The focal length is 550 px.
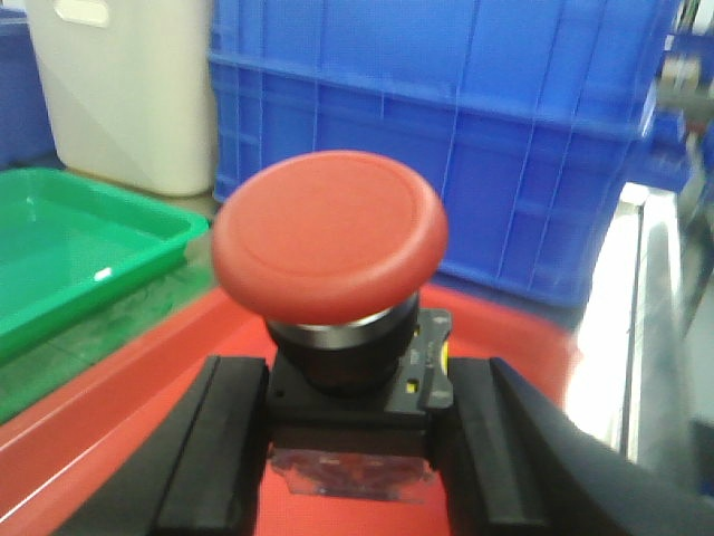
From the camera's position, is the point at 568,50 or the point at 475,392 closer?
the point at 475,392

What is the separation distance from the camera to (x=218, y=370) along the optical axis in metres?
0.11

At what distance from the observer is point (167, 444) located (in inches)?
3.50

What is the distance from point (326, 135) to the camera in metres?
0.54

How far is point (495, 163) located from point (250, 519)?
1.374ft

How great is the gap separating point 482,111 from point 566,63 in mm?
71

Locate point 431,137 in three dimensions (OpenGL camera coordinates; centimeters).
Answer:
(6.5, 10.1, -48.7)

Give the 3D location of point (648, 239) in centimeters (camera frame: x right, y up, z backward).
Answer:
(31.3, 1.3, -59.6)

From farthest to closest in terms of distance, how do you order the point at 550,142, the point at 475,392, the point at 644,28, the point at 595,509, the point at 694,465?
the point at 550,142 > the point at 644,28 > the point at 694,465 > the point at 475,392 > the point at 595,509

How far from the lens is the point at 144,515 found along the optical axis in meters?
0.07

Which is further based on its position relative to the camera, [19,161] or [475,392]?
[19,161]

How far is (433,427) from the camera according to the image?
0.11 metres

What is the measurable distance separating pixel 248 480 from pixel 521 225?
422 millimetres

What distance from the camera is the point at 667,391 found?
361 millimetres

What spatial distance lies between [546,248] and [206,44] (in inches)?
15.61

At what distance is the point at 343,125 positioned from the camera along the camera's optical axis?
1.715 ft

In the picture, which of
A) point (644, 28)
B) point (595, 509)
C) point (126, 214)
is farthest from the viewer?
point (126, 214)

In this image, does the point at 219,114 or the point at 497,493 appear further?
the point at 219,114

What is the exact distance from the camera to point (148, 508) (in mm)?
75

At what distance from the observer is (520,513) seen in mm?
80

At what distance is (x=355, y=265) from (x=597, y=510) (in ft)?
0.14

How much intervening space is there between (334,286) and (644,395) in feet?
1.15

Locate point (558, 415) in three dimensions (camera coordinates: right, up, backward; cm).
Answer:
(3.3, -2.7, -9.1)
